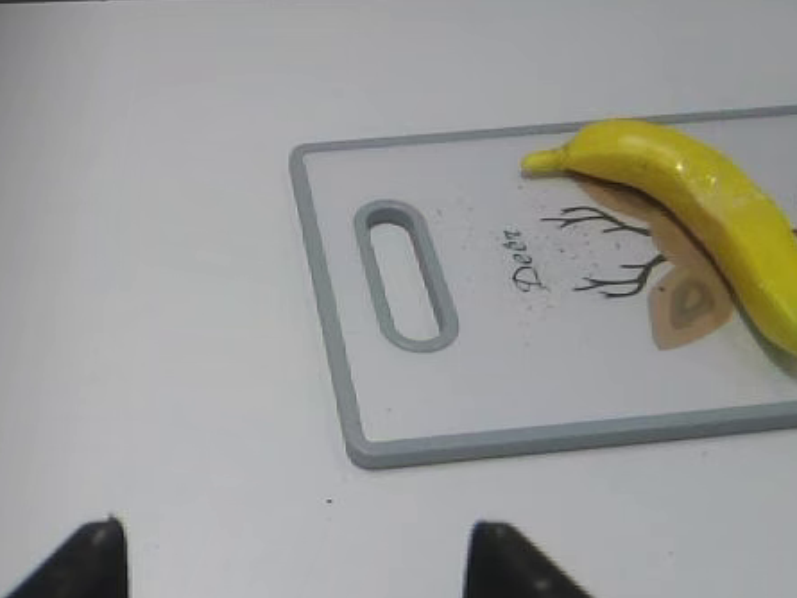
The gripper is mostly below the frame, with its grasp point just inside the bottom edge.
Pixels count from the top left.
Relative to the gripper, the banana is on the right.
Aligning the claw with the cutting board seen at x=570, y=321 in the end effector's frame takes 142 mm to the right and 67 mm down.
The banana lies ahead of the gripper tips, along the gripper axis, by 349 mm.
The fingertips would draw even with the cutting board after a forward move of 319 mm.
